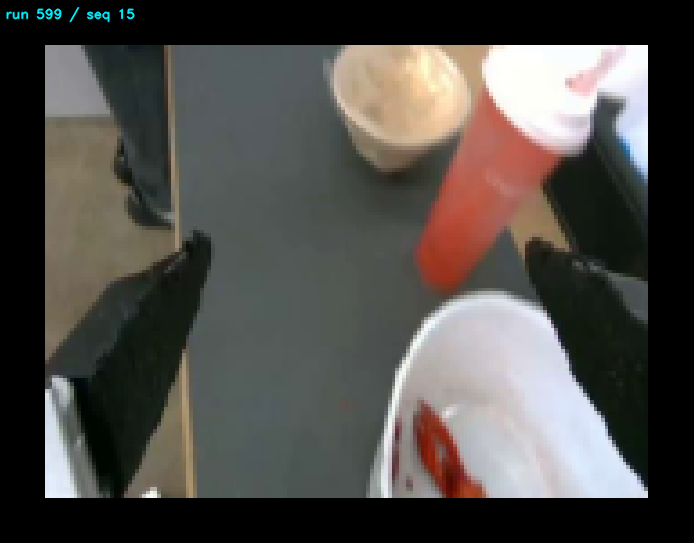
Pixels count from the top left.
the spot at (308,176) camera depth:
44 cm.
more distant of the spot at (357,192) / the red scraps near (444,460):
The spot at (357,192).
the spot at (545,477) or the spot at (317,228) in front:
The spot at (545,477).
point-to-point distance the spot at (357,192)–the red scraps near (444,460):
24 cm.
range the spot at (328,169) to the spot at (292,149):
5 cm.
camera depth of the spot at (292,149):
45 cm.
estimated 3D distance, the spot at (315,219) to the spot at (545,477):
28 cm.
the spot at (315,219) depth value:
42 cm.
